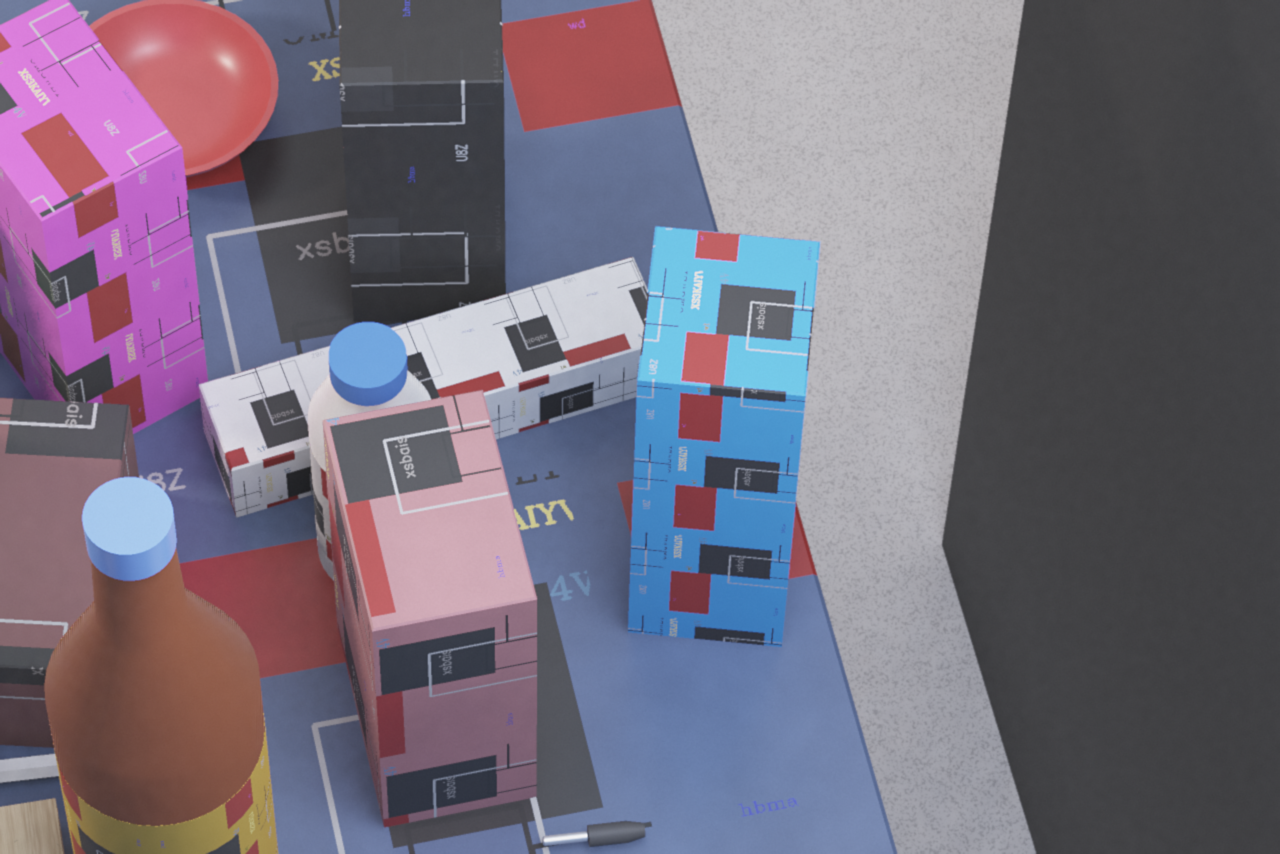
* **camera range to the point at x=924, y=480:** 8.9 ft.
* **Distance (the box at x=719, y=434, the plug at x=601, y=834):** 0.6 ft.
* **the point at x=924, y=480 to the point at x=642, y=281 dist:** 2.9 ft.
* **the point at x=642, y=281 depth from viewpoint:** 6.1 ft.
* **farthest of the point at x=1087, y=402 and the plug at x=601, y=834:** The point at x=1087, y=402.
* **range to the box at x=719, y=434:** 5.5 ft.
